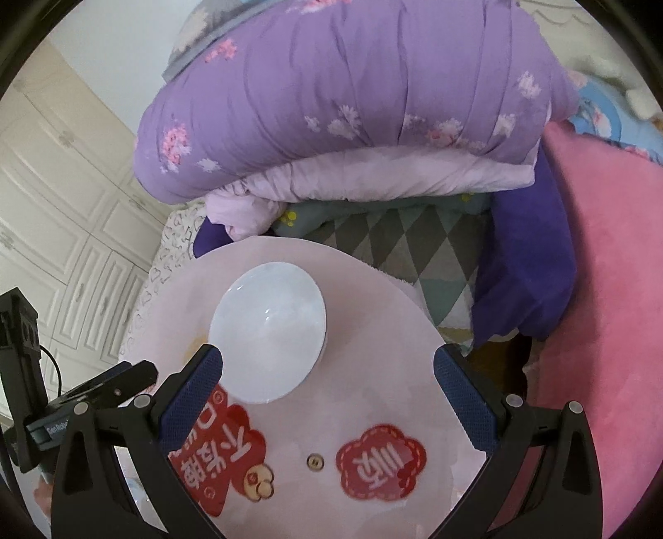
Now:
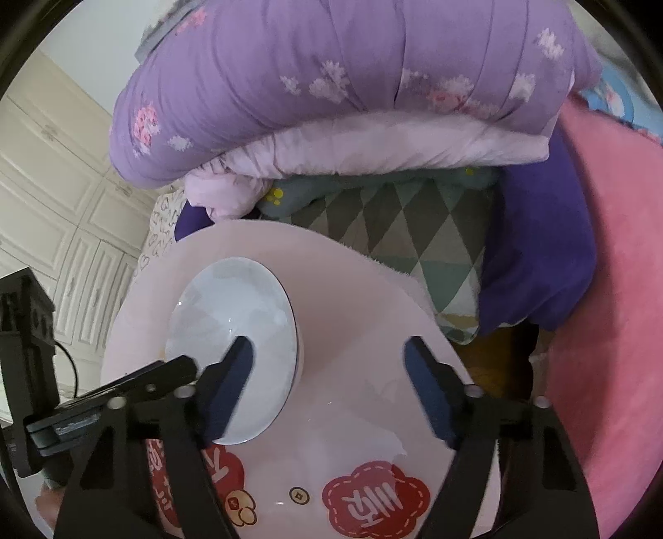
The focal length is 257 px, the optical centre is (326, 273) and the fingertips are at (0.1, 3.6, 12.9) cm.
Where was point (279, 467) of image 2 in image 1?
[298, 439]
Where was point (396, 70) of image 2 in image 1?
[400, 115]
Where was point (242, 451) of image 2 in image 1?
[266, 426]
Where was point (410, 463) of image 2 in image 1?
[409, 424]
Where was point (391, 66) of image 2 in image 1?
[395, 111]
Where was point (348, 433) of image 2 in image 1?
[358, 402]
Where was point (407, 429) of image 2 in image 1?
[406, 396]
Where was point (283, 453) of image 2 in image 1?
[302, 427]
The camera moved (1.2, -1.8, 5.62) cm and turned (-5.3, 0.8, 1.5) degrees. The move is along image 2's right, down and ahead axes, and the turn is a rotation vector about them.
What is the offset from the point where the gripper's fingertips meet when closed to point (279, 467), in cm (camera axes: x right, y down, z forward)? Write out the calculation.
Same point in image 1: (298, 439)
Lens distortion: too large to triangulate
Estimated depth ≈ 15.2 cm
Right of the camera ≈ -3.6 cm
Down from the camera ≈ 14.9 cm
Offset = (right, down, depth) - fingertips = (-3.6, 14.9, 15.2) - (0.1, 3.6, 12.9) = (-3.7, 11.3, 2.3) cm
Is that point where the fingertips would close? no
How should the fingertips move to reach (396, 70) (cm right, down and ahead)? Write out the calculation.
Same point in image 1: (400, 115)
Lens distortion: too large to triangulate
Estimated depth ≈ 19.5 cm
Right of the camera ≈ 7.3 cm
Down from the camera ≈ -20.9 cm
Offset = (right, down, depth) - fingertips = (7.3, -20.9, 19.5) - (0.1, 3.6, 12.9) = (7.2, -24.5, 6.6) cm
Is that point where the fingertips would close? no
